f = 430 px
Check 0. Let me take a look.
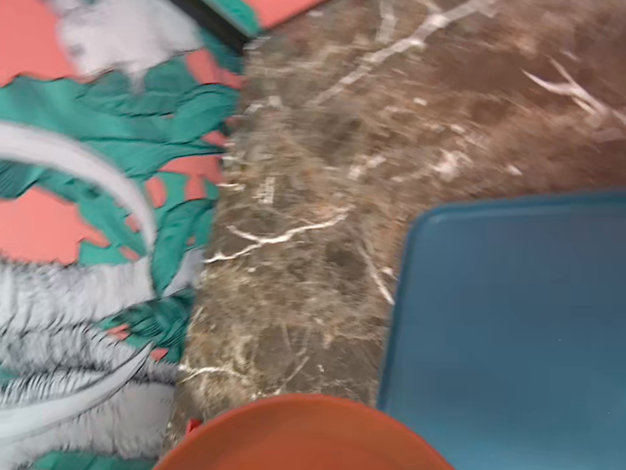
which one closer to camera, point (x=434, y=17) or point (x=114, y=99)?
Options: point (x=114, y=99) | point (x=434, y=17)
point (x=434, y=17)
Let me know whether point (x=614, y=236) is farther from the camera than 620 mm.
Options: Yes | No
No
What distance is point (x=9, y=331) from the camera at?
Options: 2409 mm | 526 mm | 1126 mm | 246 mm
526 mm
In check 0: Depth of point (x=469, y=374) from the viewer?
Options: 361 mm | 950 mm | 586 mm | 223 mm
361 mm
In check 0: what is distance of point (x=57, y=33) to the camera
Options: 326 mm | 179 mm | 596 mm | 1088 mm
596 mm
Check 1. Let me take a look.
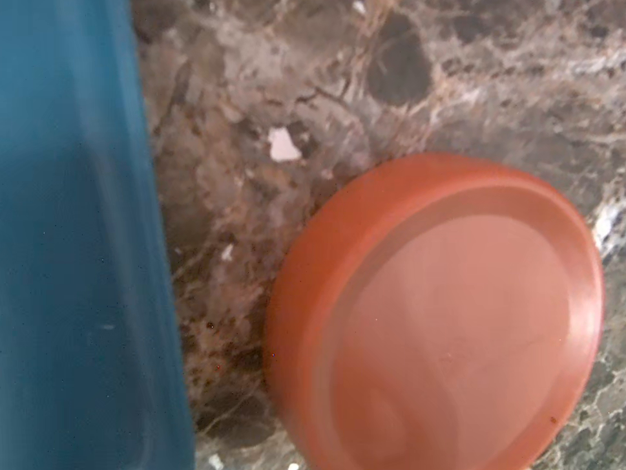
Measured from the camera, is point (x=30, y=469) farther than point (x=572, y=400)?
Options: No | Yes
No
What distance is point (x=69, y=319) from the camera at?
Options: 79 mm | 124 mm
79 mm
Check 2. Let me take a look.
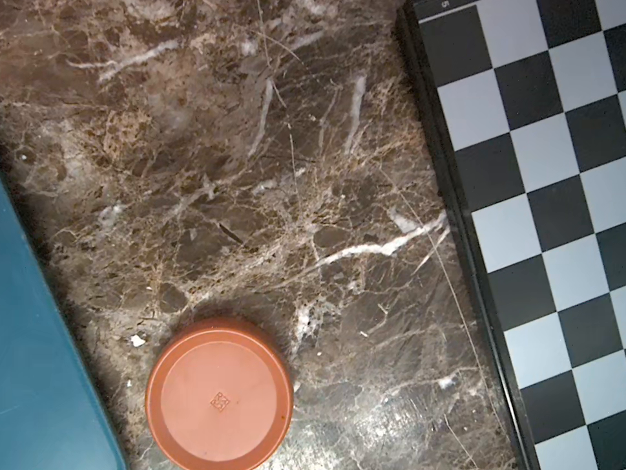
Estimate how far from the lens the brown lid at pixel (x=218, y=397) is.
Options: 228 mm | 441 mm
228 mm
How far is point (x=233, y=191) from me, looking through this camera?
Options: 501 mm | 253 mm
253 mm
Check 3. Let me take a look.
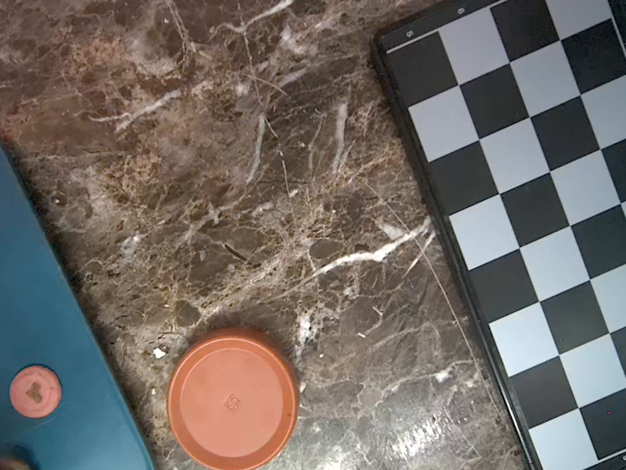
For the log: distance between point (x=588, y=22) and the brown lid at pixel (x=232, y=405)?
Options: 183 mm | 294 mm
294 mm
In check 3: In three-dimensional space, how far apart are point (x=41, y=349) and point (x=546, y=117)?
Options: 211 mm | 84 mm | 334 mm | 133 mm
334 mm
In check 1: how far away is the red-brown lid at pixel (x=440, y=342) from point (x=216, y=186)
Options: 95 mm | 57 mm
57 mm
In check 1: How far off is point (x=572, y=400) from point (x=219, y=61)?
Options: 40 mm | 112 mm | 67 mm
112 mm
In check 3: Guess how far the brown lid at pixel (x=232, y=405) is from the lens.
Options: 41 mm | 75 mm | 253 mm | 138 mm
253 mm
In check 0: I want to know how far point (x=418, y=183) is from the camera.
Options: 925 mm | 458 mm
458 mm
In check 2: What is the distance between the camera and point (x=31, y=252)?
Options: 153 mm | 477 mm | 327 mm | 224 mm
224 mm
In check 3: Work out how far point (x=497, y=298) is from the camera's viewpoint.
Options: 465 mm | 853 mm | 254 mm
254 mm
